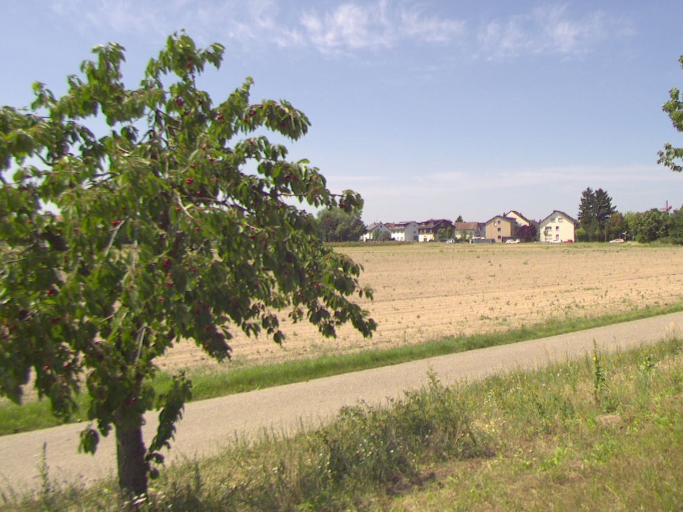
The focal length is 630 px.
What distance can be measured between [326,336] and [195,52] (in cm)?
1332

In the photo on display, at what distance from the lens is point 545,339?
15793 millimetres

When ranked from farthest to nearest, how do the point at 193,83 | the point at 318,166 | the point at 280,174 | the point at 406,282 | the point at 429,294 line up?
the point at 406,282 > the point at 429,294 > the point at 318,166 > the point at 280,174 > the point at 193,83

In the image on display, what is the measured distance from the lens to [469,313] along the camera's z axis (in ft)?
69.6

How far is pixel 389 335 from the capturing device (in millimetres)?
17101

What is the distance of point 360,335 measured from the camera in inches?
669

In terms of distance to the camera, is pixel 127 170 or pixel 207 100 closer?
pixel 127 170

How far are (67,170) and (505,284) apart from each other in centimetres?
2855

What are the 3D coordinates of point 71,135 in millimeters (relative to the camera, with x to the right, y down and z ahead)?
(-2365, -1034, 5782)

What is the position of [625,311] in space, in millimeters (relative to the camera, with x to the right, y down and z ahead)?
(9036, 1716, 19291)

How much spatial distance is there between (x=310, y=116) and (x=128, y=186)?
151cm

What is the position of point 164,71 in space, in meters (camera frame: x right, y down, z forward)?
(-1.43, -1.46, 5.23)

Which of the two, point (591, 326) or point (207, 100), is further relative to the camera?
point (591, 326)

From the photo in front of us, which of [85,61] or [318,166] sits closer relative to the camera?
[85,61]

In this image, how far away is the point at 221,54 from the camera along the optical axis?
4.33 m

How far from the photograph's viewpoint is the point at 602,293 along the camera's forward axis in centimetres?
2715

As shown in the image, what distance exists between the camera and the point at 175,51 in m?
4.09

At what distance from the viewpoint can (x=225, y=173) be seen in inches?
191

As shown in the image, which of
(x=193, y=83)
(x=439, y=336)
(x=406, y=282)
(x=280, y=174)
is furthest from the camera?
(x=406, y=282)

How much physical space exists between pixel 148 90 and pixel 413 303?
2041 centimetres

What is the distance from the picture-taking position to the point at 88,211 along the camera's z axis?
150 inches

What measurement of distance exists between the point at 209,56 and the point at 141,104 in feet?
1.80

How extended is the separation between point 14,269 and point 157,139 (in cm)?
125
